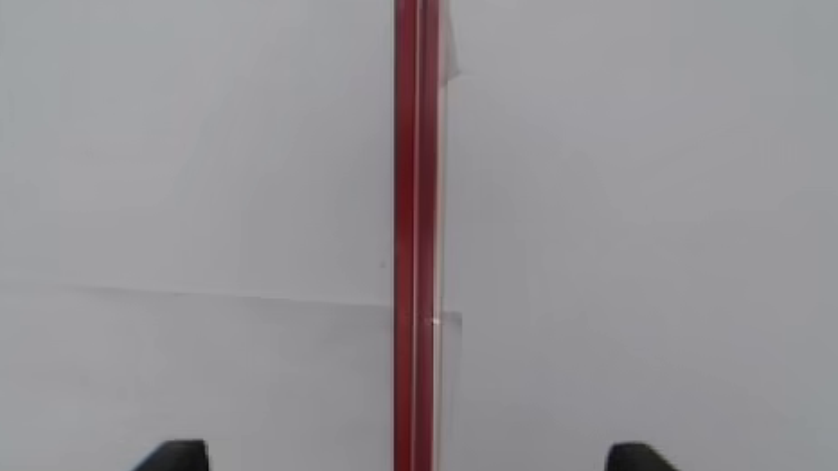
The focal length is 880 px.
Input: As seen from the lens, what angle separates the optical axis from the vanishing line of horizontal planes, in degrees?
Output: 76
